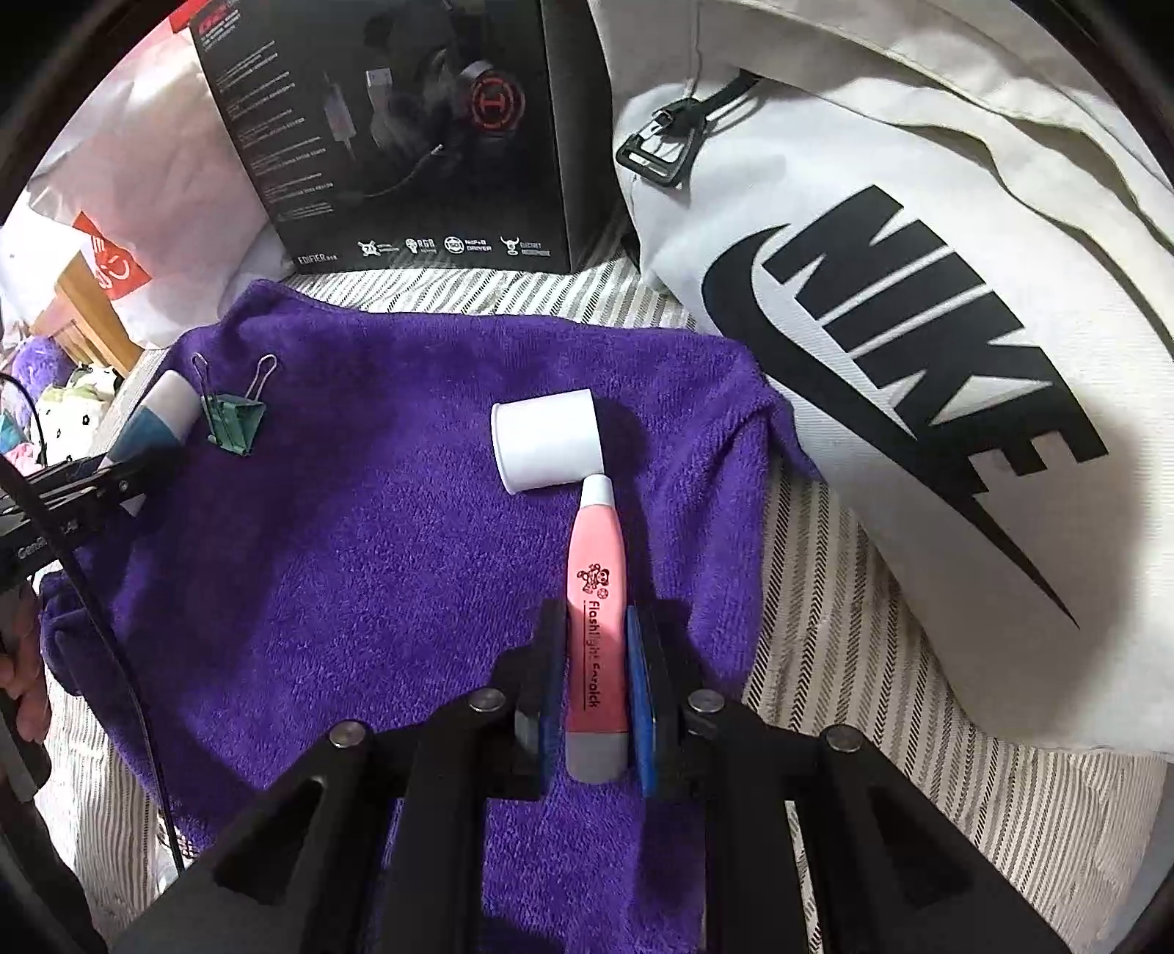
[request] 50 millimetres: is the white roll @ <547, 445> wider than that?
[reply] No.
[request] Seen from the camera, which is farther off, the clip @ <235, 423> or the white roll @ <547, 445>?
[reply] The clip.
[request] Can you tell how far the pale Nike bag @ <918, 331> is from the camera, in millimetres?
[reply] Around 78 millimetres.
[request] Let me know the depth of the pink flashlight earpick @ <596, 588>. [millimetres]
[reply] Around 120 millimetres.
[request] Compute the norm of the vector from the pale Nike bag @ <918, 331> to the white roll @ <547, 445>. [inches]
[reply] Around 4.1 inches.
